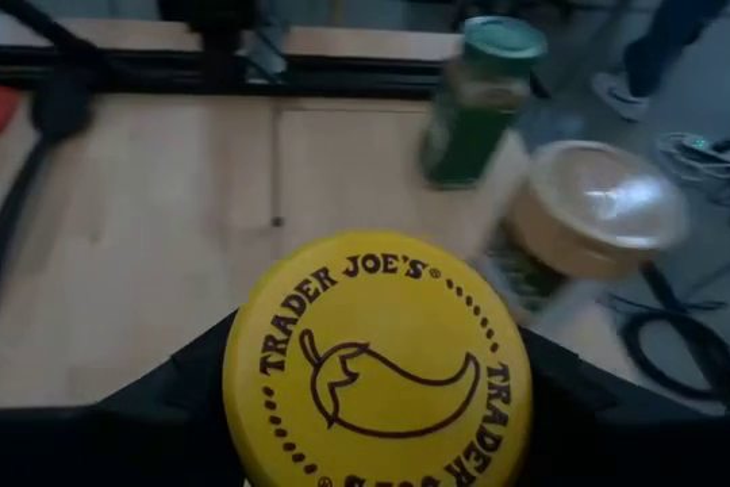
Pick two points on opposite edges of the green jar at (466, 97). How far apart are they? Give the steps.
True span ≈ 4.9 cm
Opposite edges: (440, 85), (511, 118)
Span in pixels = √((511 - 440)² + (118 - 85)²) = 78 px
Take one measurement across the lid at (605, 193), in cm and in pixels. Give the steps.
True span ≈ 6.0 cm
Opposite edges: (532, 169), (687, 221)
Span in pixels = √((687 - 532)² + (221 - 169)²) = 163 px
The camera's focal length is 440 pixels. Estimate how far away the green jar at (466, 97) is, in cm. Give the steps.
Depth = focal length · true span / span in pixels = 440 · 4.9 / 78 = 27.6 cm
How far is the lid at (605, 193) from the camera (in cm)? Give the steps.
Depth = focal length · true span / span in pixels = 440 · 6.0 / 163 = 16.2 cm
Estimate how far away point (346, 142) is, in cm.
34.1
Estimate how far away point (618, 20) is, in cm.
246.1
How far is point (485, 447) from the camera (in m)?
0.063
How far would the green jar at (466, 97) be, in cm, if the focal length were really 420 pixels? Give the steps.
Depth = focal length · true span / span in pixels = 420 · 4.9 / 78 = 26.4 cm
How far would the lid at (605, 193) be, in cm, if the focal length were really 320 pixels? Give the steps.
Depth = focal length · true span / span in pixels = 320 · 6.0 / 163 = 11.8 cm
